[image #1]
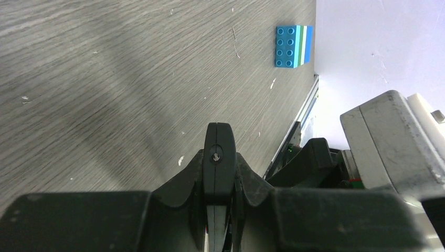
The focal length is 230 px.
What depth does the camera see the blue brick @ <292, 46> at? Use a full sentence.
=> The picture puts the blue brick @ <292, 46> at a depth of 35.2 cm.
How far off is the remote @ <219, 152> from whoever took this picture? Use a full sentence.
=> The z-distance from the camera to the remote @ <219, 152> is 9.5 cm.
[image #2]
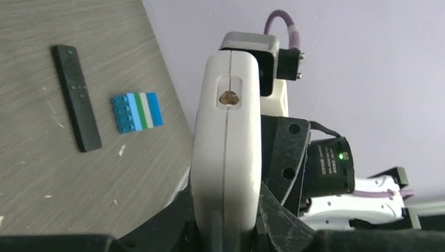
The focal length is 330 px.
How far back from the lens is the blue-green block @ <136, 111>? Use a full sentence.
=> Judging by eye, the blue-green block @ <136, 111> is 55.8 cm from the camera.
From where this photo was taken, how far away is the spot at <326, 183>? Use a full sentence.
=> The z-distance from the camera to the spot at <326, 183> is 29.8 cm.
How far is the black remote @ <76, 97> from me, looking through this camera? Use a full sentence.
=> The depth at the black remote @ <76, 97> is 45.9 cm.
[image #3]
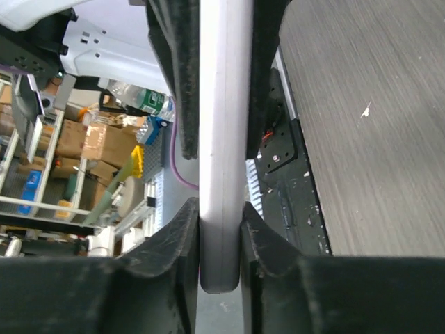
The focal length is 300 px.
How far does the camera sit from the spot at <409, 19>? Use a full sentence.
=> The camera is separated from the spot at <409, 19> by 36.9 cm.
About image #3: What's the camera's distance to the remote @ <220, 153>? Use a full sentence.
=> The distance between the lens and the remote @ <220, 153> is 10.5 cm.
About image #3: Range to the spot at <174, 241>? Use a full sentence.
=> Relative to the camera, the spot at <174, 241> sits at a depth of 9.8 cm.
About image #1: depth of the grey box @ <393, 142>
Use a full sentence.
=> Along the camera's viewing axis, the grey box @ <393, 142> is 8.0 cm out.
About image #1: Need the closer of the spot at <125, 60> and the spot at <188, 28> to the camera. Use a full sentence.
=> Depth-wise, of the spot at <125, 60> and the spot at <188, 28>, the nearer is the spot at <125, 60>.
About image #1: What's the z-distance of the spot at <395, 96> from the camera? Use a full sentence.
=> Seen from the camera, the spot at <395, 96> lies at a depth of 8.5 cm.
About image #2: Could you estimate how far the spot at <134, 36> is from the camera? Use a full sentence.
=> The spot at <134, 36> has a depth from the camera of 66.8 cm.
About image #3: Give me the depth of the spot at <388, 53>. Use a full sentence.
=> The depth of the spot at <388, 53> is 38.1 cm.
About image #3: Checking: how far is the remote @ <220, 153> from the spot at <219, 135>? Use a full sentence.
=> The distance of the remote @ <220, 153> from the spot at <219, 135> is about 0.6 cm.
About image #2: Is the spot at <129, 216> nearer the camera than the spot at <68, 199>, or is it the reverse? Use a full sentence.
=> Depth-wise, of the spot at <129, 216> and the spot at <68, 199>, the nearer is the spot at <68, 199>.
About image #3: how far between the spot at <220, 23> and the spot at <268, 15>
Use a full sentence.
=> The spot at <268, 15> lies at a distance from the spot at <220, 23> of about 1.9 cm.
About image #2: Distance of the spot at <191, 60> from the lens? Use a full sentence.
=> The spot at <191, 60> is at a depth of 78.2 cm.
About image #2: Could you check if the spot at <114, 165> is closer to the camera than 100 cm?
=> yes
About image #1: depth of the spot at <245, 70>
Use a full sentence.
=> The depth of the spot at <245, 70> is 29.6 cm.
